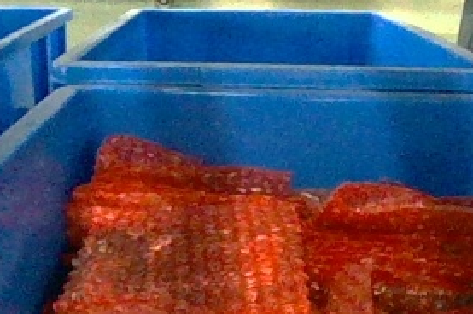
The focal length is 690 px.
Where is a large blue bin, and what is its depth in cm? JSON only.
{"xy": [188, 48], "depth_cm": 94.4}
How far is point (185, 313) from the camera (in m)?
0.350
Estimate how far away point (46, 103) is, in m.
0.460
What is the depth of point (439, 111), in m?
0.504
